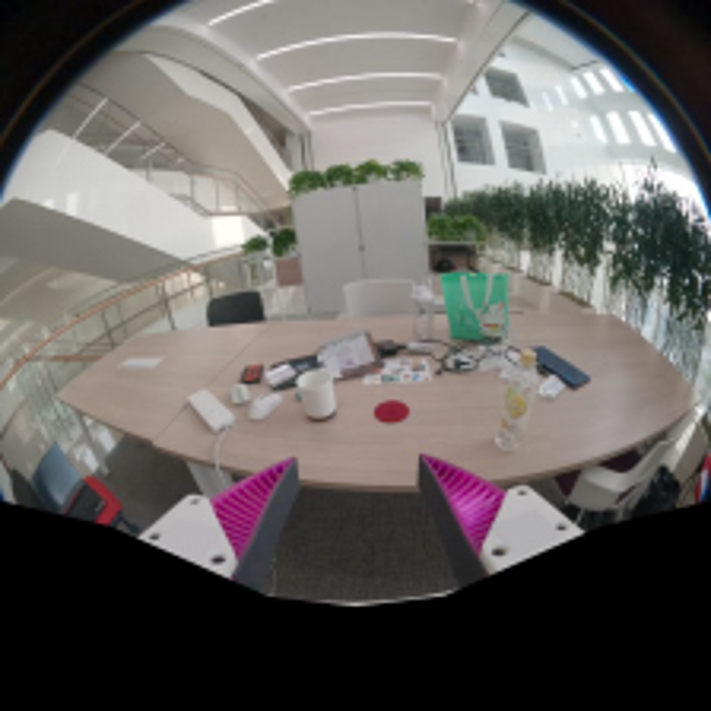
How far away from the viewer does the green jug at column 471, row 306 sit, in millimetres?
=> 959
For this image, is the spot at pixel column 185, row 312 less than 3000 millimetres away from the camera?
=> no
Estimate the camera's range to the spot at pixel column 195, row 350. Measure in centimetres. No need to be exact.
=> 126
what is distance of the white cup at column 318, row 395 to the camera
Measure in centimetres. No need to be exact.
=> 65
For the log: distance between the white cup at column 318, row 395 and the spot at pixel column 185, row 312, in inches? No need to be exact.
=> 173
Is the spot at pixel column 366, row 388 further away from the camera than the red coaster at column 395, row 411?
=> yes
